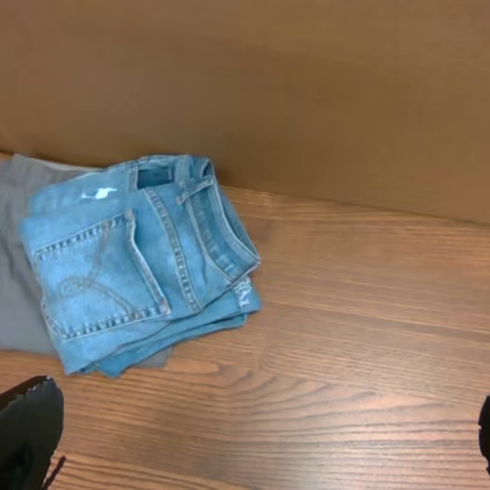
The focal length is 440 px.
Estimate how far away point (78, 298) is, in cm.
47.9
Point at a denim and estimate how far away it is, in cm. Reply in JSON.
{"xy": [142, 252], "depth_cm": 49.7}
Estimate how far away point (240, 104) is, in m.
0.485
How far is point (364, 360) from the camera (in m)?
0.544
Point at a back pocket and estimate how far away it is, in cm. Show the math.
Pixel: (102, 291)
Edge pixels: (42, 302), (146, 262)
Span in pixels = √((146 - 42)² + (302 - 262)²) = 111 px
Physical span ≈ 12.2 cm
Depth = focal length · physical span / span in pixels = 440 · 12.2 / 111 = 48.4 cm
